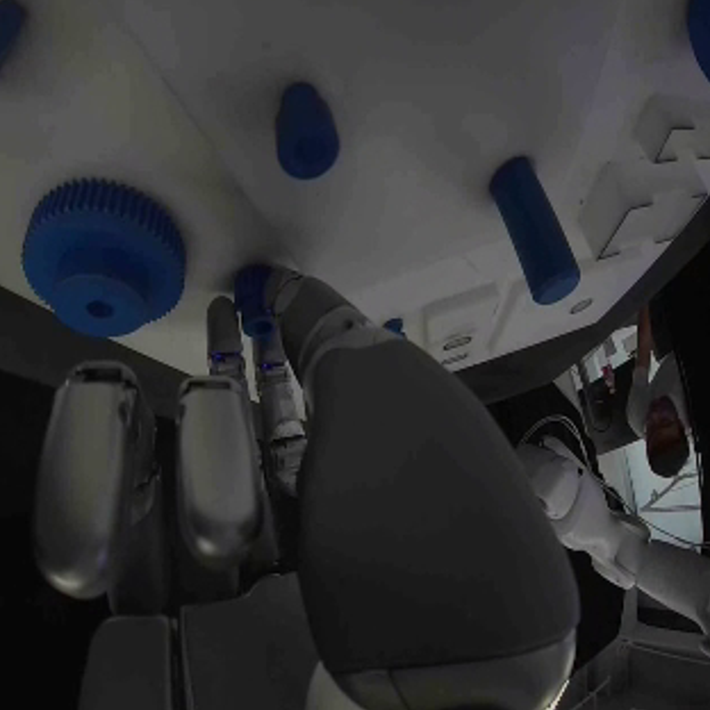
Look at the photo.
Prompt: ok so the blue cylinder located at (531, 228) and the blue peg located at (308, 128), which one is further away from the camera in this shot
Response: Looks like the blue cylinder.

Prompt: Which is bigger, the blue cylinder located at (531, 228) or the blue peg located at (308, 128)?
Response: Looks like the blue cylinder.

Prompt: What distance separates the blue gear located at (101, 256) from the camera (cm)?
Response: About 7.4 centimetres.

